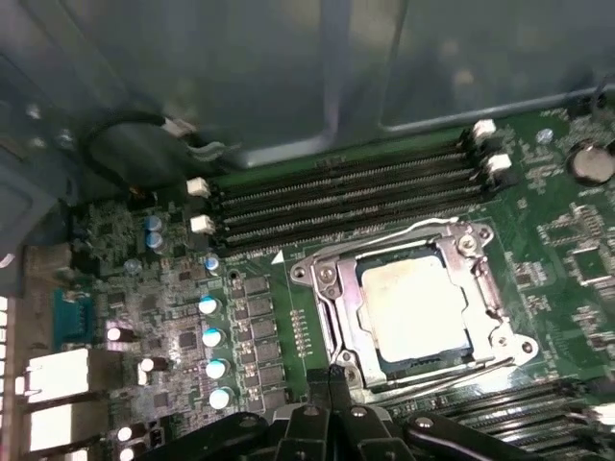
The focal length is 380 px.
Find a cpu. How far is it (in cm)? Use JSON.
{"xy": [413, 304], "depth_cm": 17.2}
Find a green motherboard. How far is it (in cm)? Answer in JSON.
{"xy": [566, 241], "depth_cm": 18.7}
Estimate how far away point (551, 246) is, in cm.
18.7
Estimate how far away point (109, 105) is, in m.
0.15
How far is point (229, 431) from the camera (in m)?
0.10
